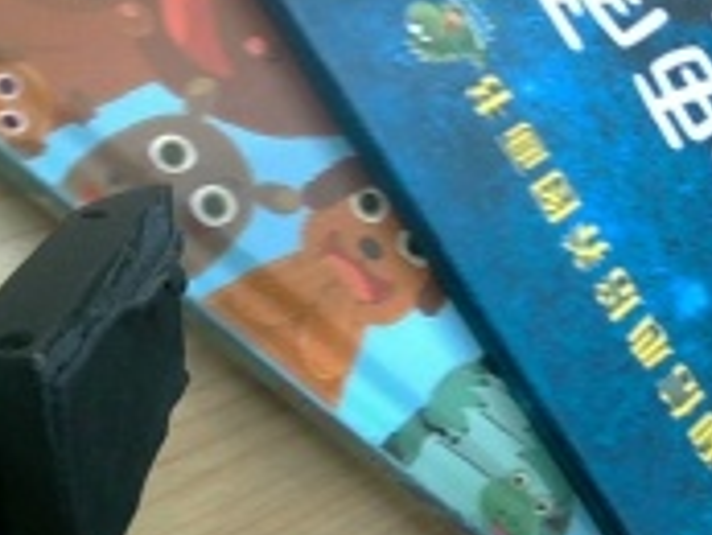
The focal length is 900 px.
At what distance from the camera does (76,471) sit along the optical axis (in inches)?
2.81

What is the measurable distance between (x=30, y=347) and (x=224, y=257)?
0.208ft

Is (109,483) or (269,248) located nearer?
(109,483)

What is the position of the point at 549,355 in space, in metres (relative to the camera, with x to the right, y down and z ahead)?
(0.030, 0.014, 0.140)

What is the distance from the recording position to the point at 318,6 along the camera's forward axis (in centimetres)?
13.9

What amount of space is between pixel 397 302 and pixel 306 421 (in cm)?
2.8

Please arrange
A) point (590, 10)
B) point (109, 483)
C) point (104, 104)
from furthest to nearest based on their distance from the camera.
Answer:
1. point (590, 10)
2. point (104, 104)
3. point (109, 483)

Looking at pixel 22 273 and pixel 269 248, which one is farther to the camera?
pixel 269 248

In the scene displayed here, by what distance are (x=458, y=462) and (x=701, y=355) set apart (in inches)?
1.73

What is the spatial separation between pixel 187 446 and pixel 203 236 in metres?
0.036

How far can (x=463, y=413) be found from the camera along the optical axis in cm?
13.8

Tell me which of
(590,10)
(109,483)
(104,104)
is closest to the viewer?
(109,483)

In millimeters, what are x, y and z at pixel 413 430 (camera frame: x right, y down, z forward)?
(9, 24, 135)

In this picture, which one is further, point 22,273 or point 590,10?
point 590,10

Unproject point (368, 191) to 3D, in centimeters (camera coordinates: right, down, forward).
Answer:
(0.2, -1.2, 14.1)

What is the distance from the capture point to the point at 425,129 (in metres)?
0.141

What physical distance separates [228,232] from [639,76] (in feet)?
0.259

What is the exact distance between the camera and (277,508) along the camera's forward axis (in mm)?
146

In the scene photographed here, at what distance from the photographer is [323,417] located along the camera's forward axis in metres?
0.134

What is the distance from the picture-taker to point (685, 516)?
0.142 metres

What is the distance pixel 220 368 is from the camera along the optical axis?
0.484 feet

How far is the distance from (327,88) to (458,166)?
24 mm

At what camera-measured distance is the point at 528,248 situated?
5.61 inches
